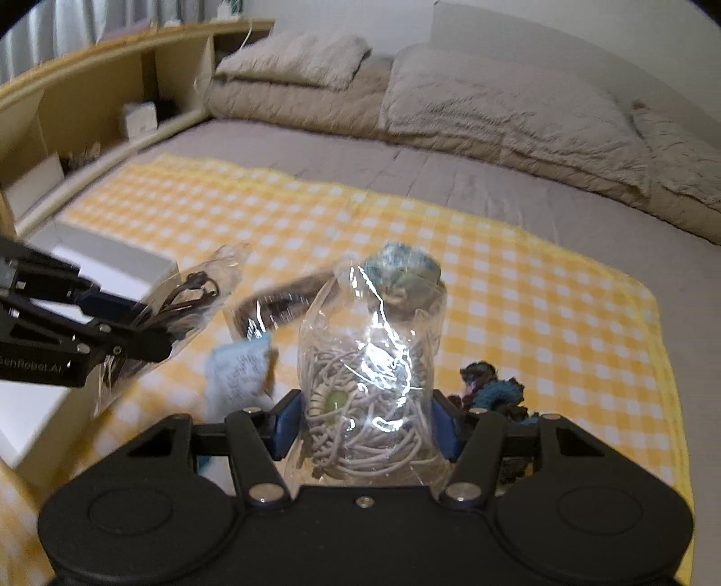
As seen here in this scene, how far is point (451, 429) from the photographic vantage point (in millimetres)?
97

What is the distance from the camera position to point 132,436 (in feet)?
0.719

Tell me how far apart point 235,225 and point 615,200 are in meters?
0.843

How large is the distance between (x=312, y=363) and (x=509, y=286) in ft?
1.033

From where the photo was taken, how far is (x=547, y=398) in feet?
0.905

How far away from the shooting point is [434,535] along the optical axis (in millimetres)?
45

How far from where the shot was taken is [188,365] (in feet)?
0.920

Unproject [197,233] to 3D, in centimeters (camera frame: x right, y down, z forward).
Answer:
(-24.2, -11.2, 42.5)

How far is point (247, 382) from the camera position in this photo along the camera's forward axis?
0.250 meters

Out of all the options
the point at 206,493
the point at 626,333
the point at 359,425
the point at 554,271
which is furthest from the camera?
the point at 554,271

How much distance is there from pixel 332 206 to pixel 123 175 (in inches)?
18.89

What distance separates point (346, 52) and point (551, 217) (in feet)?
2.278

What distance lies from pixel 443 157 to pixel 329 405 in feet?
2.268

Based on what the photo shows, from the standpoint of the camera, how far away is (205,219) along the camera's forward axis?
1.468 feet

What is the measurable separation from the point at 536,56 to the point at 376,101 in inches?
23.15

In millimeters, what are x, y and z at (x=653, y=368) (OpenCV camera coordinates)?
(355, 69, 300)

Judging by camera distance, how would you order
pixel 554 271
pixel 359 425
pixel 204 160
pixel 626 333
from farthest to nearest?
pixel 204 160 → pixel 554 271 → pixel 626 333 → pixel 359 425

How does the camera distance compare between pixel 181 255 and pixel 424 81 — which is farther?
pixel 424 81

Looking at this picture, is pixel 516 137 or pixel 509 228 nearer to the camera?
pixel 509 228

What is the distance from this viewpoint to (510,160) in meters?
0.666

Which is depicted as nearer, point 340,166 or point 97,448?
point 97,448

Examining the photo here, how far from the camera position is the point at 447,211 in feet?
1.600

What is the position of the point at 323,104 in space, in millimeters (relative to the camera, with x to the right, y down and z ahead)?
(-108, -509, 705)
